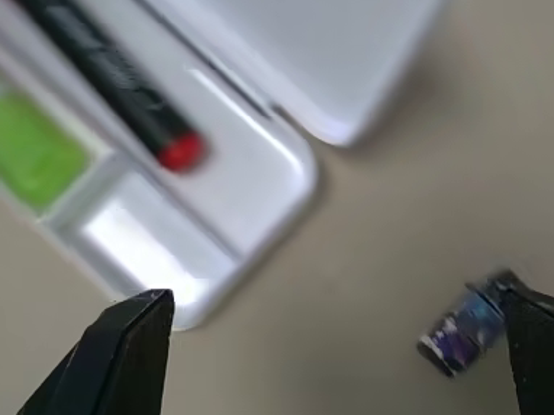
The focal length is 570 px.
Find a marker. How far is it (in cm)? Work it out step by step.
Pixel: (96, 57)
Endpoints: (67, 57), (99, 28)
Apparent size = √((99 − 67)² + (57 − 28)²) = 43 px
Actual size ≈ 1.7 cm
Depth = focal length × actual size ÷ apparent size = 570 × 1.7 ÷ 43 = 22.5 cm
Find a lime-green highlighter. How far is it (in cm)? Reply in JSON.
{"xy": [0, 125], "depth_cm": 21.9}
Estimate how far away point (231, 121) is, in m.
0.217
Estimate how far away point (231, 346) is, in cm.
21.7
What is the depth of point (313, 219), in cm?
21.8
